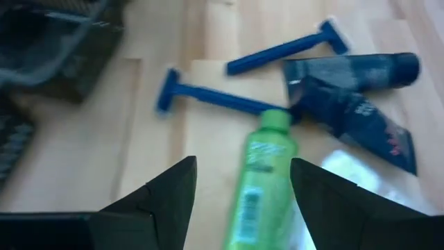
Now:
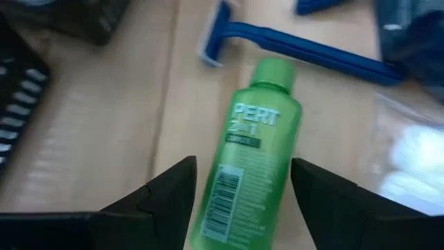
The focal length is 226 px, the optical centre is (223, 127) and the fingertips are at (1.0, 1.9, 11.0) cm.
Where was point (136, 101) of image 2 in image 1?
[104, 145]
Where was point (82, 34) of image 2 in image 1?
[63, 96]
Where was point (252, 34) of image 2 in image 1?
[191, 92]
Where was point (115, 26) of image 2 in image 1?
[89, 89]
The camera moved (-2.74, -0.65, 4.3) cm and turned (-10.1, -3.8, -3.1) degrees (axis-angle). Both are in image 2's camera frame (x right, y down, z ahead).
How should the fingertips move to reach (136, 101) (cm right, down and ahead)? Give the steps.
In image 1: (104, 145)
Lens distortion: small
Without the rotation = (104, 145) rotated by (10.1, 3.8, 3.1) degrees = (122, 99)
Disparity in x = 122 - 136 = -14 px
Pixels from centre = 122 - 223 = -101 px
Depth = (focal length * move right - pixels from centre * move ahead) / disparity = (226 * (-2.74) - (-101) * 4.3) / (-14) = (-619.24 - (-434.3)) / (-14) = -184.94 / (-14) = 13.2 cm
Right of the camera = (x - centre x) * depth / focal length = (136 - 223) * 13.2 / 226 = -5.1 cm
Down from the camera = (y - centre y) * depth / focal length = (101 - 127) * 13.2 / 226 = -1.5 cm
From the fingertips = (right, down, depth) - fingertips = (-5.1, -1.5, 13.2) - (1.0, 1.9, 11.0) = (-6.1, -3.4, 2.2) cm
Between the fingers? no
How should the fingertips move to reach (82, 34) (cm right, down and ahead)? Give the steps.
In image 1: (63, 96)
Lens distortion: small, but the point shifts too little to triangulate reliably
Depth ~ 12.5 cm
Right of the camera ~ -8.0 cm
Down from the camera ~ -5.2 cm
From the fingertips = (right, down, depth) - fingertips = (-8.0, -5.2, 12.5) - (1.0, 1.9, 11.0) = (-9.0, -7.1, 1.5) cm
Between the fingers? no
